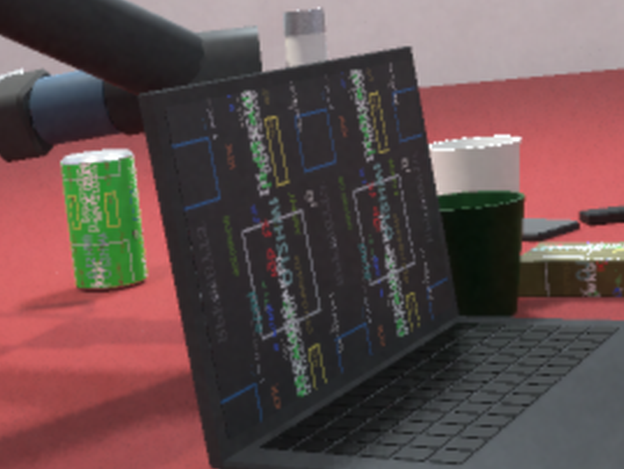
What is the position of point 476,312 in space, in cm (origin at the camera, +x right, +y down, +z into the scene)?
(11.6, 5.5, 99.1)

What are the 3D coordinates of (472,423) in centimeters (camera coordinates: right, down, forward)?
(8.3, 9.8, 72.7)

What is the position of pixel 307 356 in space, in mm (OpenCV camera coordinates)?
(-3, 68, 786)

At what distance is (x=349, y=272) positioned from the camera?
33.02 inches

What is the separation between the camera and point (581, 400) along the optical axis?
29.50 inches

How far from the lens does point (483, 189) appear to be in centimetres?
107.9

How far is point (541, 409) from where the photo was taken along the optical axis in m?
0.740

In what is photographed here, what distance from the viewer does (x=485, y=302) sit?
989 millimetres

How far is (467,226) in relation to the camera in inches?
38.26

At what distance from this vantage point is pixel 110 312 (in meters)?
1.156

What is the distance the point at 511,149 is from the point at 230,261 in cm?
41.4

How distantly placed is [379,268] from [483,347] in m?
0.081

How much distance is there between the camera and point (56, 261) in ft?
4.722

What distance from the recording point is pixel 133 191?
4.093ft
